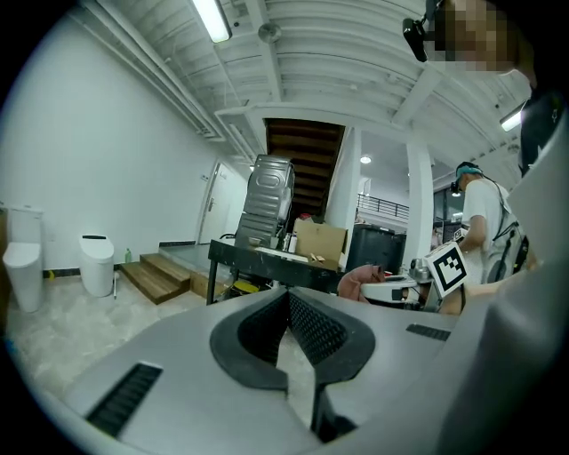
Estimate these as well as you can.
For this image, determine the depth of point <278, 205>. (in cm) 165.6 centimeters
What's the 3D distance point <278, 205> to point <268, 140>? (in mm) 1402 millimeters
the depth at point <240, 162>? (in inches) 134.6 inches
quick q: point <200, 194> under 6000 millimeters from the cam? yes
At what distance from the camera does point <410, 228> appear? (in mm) 1314 millimeters
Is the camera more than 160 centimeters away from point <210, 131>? yes
